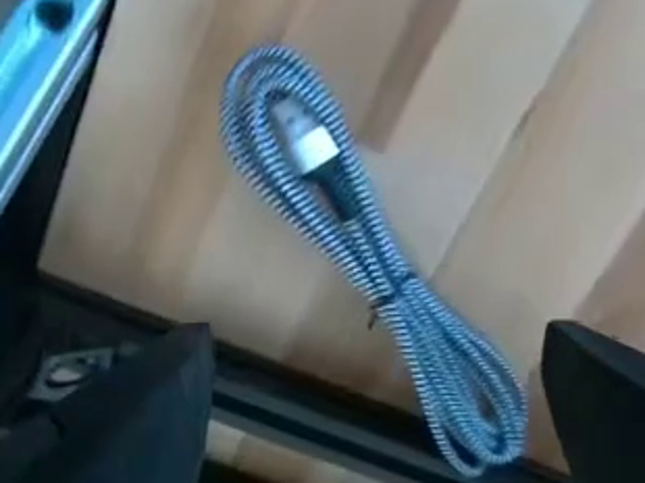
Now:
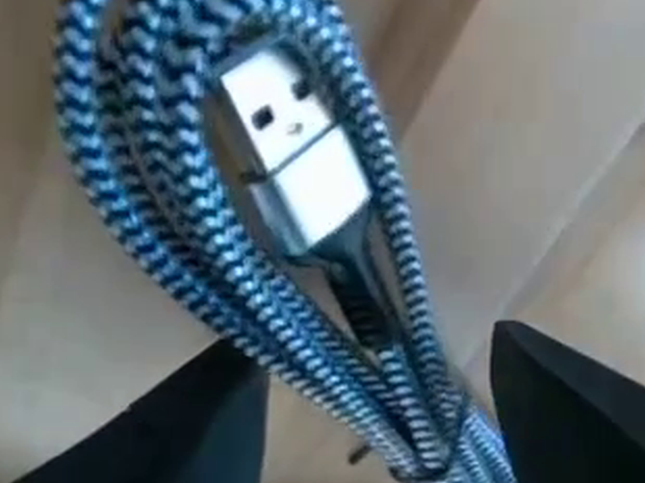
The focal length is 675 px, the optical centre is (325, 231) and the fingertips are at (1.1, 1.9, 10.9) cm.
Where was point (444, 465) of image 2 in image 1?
[391, 294]
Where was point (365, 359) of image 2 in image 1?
[341, 226]
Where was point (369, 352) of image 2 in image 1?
[343, 223]
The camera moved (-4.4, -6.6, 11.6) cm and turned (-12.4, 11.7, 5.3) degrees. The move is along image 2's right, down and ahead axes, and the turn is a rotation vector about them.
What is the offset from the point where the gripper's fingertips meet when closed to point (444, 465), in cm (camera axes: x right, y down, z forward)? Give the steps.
Same point in image 1: (391, 294)
Lens distortion: small
Without the rotation = (391, 294) rotated by (12.4, -11.7, -5.3) degrees = (251, 147)
Shift in y = 147 - 465 = -318 px
Pixels from centre = 147 - 231 = -84 px
Depth = (focal length * move down - pixels from centre * move ahead) / shift = (675 * (-6.6) - (-84) * 11.6) / (-318) = (-4455 - (-974.4)) / (-318) = -3480.6 / (-318) = 10.9 cm
Right of the camera = (x - centre x) * depth / focal length = (444 - 325) * 10.9 / 675 = 1.9 cm
Down from the camera = (y - centre y) * depth / focal length = (465 - 231) * 10.9 / 675 = 3.8 cm
Offset = (right, down, depth) - fingertips = (1.9, 3.8, 10.9) - (1.1, 1.9, 10.9) = (0.8, 1.9, 0.0) cm
Between the fingers? no
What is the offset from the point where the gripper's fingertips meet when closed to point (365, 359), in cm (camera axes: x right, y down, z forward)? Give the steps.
Same point in image 1: (341, 226)
Lens distortion: small
Without the rotation = (341, 226) rotated by (12.4, -11.7, -5.3) degrees = (192, 81)
Shift in y = 81 - 359 = -278 px
Pixels from centre = 81 - 231 = -150 px
Depth = (focal length * move down - pixels from centre * move ahead) / shift = (675 * (-6.6) - (-150) * 11.6) / (-278) = (-4455 - (-1740)) / (-278) = -2715 / (-278) = 9.8 cm
Right of the camera = (x - centre x) * depth / focal length = (365 - 325) * 9.8 / 675 = 0.6 cm
Down from the camera = (y - centre y) * depth / focal length = (359 - 231) * 9.8 / 675 = 1.9 cm
Offset = (right, down, depth) - fingertips = (0.6, 1.9, 9.8) - (1.1, 1.9, 10.9) = (-0.5, 0.0, -1.1) cm
Between the fingers? yes
